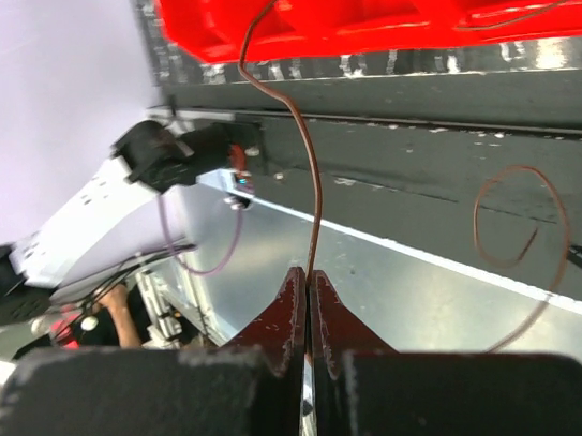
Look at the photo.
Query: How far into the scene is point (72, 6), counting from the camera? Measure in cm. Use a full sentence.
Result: The estimated depth of point (72, 6) from the camera is 74.1 cm.
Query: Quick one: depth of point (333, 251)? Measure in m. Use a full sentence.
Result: The distance between the lens and point (333, 251) is 0.516 m.
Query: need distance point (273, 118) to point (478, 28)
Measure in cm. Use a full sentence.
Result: The straight-line distance between point (273, 118) and point (478, 28) is 31.0 cm.
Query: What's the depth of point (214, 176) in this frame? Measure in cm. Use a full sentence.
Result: Looking through the camera, point (214, 176) is about 71.7 cm away.
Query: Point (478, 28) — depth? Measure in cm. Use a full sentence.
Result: From the viewpoint of this photo, point (478, 28) is 24.2 cm away.
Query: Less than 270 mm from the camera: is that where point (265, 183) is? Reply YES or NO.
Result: NO
